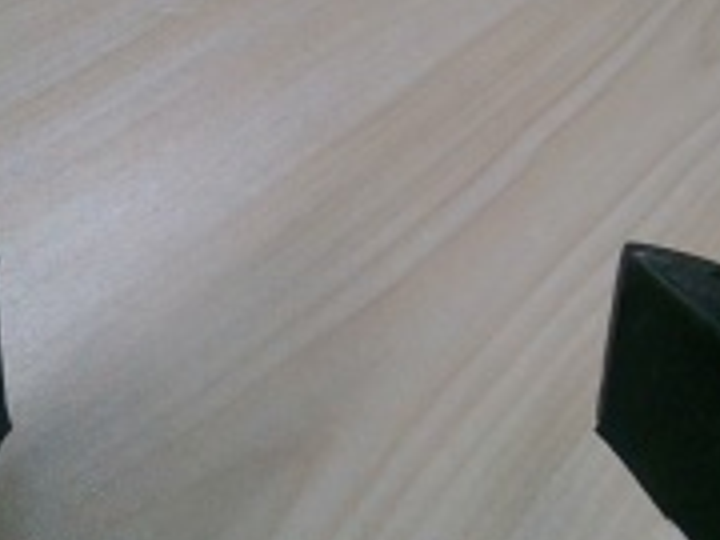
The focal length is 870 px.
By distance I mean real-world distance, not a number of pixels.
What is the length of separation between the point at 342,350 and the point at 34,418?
0.051 m

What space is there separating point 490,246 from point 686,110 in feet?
0.226

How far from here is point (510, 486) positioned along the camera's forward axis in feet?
0.485

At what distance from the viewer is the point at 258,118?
15.9cm

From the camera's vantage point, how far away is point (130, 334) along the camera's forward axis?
132 mm

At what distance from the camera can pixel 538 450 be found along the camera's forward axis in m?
0.153

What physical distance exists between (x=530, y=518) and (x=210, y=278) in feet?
0.211

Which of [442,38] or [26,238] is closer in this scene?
[26,238]

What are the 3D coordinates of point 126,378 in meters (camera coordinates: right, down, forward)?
(-0.036, 0.017, 0.129)

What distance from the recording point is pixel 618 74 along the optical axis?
0.203 m

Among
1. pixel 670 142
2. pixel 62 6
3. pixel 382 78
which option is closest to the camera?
pixel 62 6

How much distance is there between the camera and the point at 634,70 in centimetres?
20.5

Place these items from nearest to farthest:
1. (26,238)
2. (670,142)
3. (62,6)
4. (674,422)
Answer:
1. (674,422)
2. (26,238)
3. (62,6)
4. (670,142)

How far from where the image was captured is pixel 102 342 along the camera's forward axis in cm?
13.0

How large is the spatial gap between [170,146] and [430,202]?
5.0 cm

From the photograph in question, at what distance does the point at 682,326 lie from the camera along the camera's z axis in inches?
3.46

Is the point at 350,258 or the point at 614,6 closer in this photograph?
the point at 350,258

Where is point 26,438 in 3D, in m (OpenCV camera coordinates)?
(-0.048, 0.024, 0.120)

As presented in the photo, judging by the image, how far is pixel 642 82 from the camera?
0.671 feet

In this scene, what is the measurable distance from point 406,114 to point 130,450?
0.282 feet

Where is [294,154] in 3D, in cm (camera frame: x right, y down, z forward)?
(-1.3, -2.1, 15.9)
